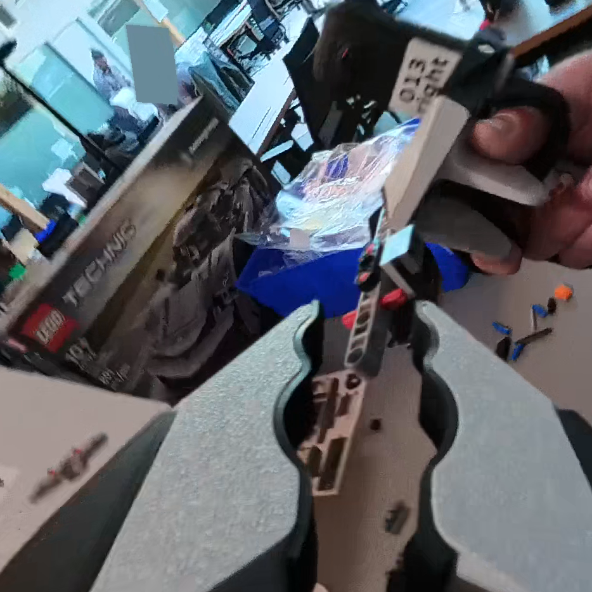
The small grey Lego Technic assembly seen at (366, 340) lies at roughly 5.7 inches from the camera.
The depth of the Lego box seen at (125, 273) is 24.5 inches.
The depth of the spot at (245, 388) is 3.9 inches.
Of the blue bin seen at (299, 282) and the spot at (440, 486), the one with the larger depth is the blue bin seen at (299, 282).
By my estimate, the spot at (225, 514) is 2.9 inches from the camera.
The camera is separated from the spot at (392, 50) by 11.6 inches.
The camera is separated from the spot at (75, 339) by 22.8 inches.
